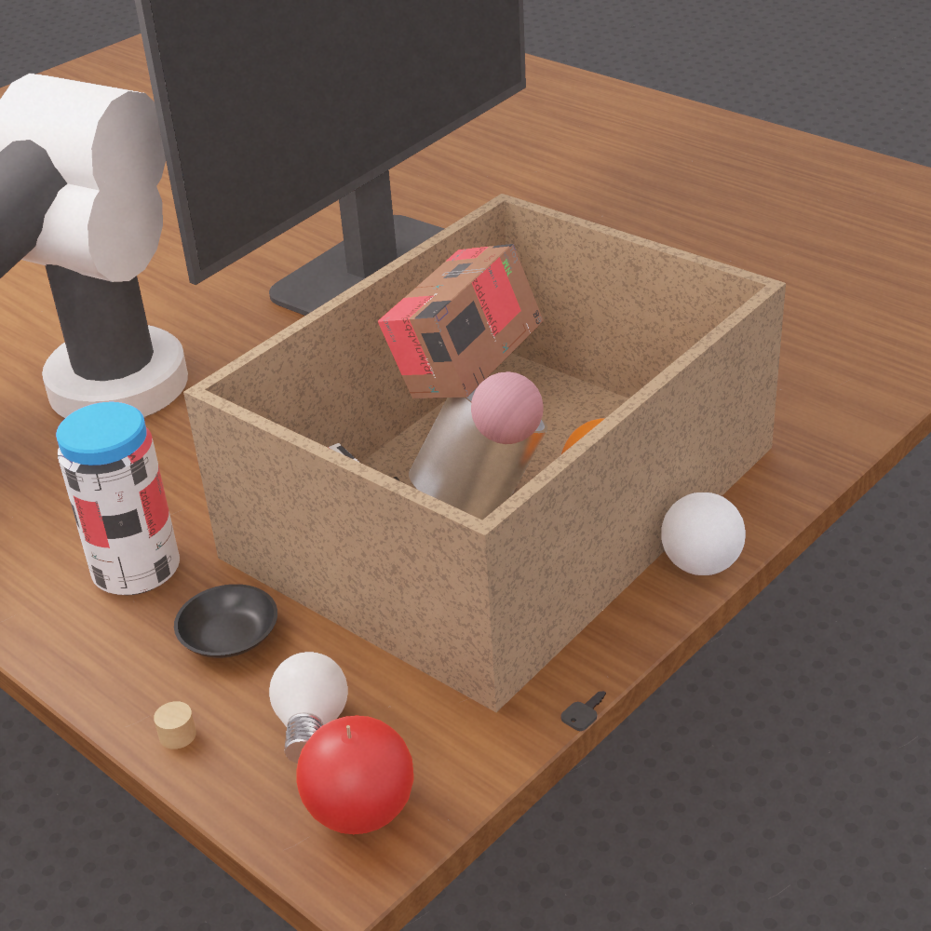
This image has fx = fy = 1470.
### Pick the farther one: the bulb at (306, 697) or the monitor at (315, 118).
the monitor

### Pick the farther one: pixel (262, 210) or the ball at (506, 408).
pixel (262, 210)

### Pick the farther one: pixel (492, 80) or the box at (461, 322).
pixel (492, 80)

